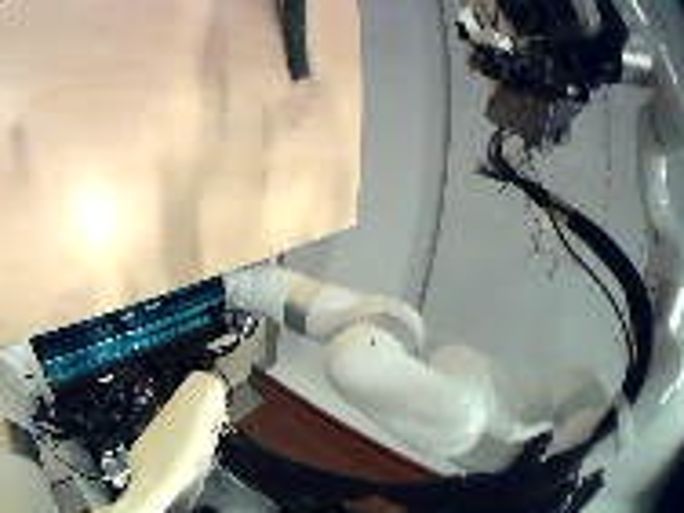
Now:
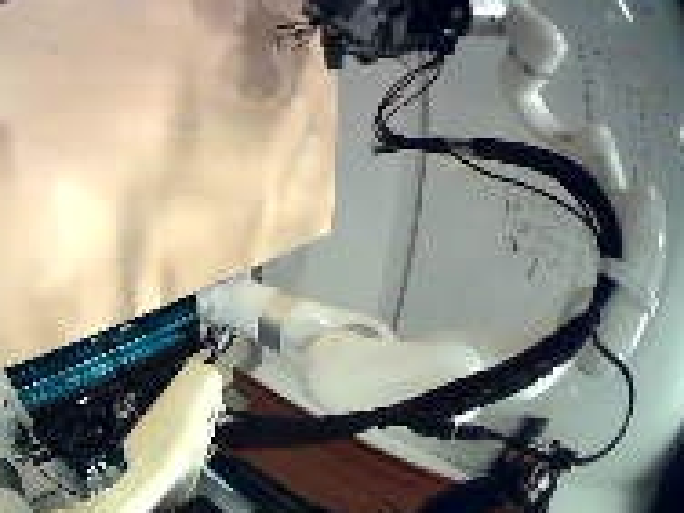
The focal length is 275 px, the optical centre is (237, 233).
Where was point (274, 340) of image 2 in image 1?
[300, 323]
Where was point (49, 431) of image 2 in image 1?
[68, 408]
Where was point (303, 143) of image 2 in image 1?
[330, 134]
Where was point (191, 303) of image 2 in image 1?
[216, 286]
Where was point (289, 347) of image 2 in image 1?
[314, 336]
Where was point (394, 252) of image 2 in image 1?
[415, 250]
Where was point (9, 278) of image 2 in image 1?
[43, 245]
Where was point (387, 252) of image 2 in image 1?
[408, 250]
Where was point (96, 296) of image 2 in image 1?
[128, 269]
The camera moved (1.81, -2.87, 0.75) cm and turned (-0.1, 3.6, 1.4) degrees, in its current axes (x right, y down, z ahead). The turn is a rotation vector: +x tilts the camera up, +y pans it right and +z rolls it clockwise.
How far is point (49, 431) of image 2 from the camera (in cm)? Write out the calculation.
In image 1: (68, 408)
Lens distortion: too large to triangulate
Estimated depth ≈ 30.6 cm
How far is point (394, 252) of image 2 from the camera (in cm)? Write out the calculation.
In image 1: (415, 250)
Lens distortion: too large to triangulate
Estimated depth ≈ 105.3 cm
